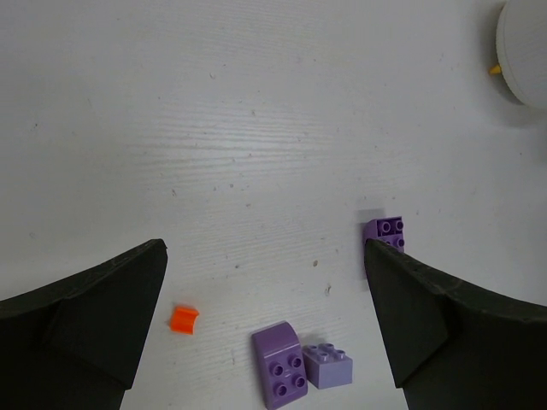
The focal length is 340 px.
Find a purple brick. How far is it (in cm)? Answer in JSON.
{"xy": [278, 349], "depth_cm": 25.2}
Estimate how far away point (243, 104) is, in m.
0.264
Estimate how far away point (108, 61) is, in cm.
22.5
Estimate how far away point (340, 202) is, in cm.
30.1
